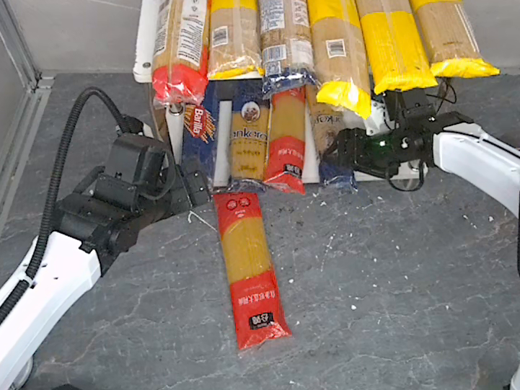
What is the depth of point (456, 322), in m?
0.872
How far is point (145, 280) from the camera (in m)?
0.919
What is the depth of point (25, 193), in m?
1.033
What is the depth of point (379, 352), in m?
0.837
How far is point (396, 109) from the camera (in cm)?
79.7
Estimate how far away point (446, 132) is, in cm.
69.7
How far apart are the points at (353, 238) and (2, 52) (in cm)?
85.2
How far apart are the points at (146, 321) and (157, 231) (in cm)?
16.2
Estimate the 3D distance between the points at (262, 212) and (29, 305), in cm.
56.6
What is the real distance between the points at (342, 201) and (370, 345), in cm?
26.5
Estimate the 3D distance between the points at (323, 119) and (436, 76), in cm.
33.1
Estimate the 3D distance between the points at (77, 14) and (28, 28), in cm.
13.3
